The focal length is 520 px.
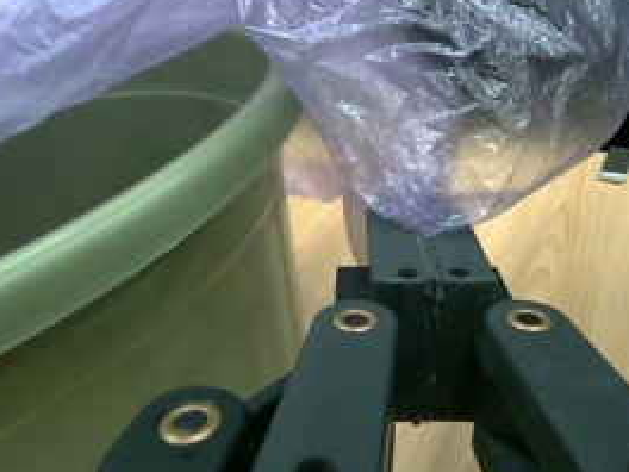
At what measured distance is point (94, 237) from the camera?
0.234 ft

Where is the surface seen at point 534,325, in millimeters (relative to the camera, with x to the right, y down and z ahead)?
(33, 13, 73)

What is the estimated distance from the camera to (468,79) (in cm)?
9.6

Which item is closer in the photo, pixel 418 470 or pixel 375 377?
pixel 375 377

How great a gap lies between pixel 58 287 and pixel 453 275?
0.189 feet

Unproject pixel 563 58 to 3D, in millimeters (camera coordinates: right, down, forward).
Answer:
(49, -35, 96)

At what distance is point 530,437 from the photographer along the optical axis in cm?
5.8

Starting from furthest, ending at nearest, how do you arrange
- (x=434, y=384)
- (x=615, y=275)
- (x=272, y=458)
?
1. (x=615, y=275)
2. (x=434, y=384)
3. (x=272, y=458)

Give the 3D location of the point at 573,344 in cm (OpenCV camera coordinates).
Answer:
(3.5, 1.5, 6.7)

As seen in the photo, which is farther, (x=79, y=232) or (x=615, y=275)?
(x=615, y=275)

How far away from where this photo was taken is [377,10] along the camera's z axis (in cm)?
10.3

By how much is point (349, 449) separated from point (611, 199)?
1.345 ft

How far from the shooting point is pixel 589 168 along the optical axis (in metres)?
0.426

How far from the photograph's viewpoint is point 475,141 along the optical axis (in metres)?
0.094

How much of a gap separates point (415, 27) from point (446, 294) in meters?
0.054

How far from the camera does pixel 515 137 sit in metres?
0.094

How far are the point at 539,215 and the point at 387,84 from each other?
1.085ft

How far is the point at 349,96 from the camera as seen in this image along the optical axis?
98 mm

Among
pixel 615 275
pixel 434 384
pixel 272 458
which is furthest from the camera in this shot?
pixel 615 275

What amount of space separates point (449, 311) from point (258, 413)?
3.4cm

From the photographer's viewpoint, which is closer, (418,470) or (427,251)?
(427,251)

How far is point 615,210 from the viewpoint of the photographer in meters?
0.373

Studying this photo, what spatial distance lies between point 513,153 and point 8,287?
82 millimetres
